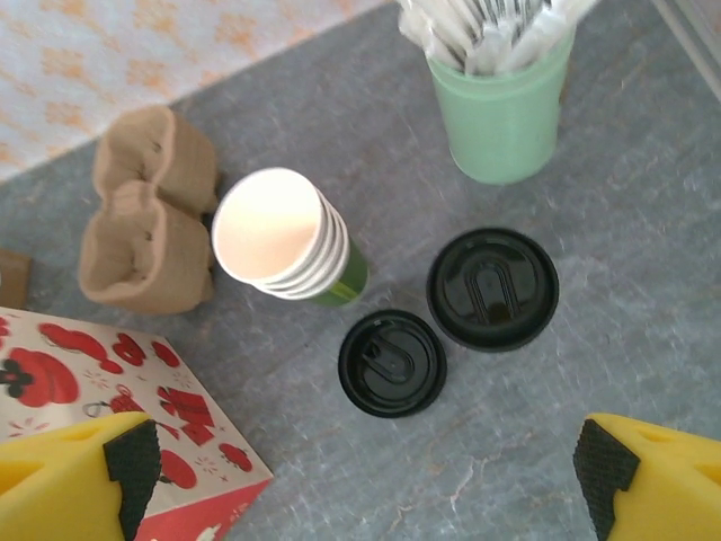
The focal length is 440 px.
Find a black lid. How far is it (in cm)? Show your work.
Position in the image: (491, 281)
Edge pixels: (427, 290), (558, 290)
Span in pixels = 558 - 427 = 131 px
Real span ≈ 8.7 cm
Depth = focal length × real span / span in pixels = 440 × 8.7 / 131 = 29.2 cm
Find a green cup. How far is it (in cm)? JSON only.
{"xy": [499, 118], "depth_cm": 34.2}
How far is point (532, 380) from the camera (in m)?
0.382
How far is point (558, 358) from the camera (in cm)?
38.0
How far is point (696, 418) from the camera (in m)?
0.339
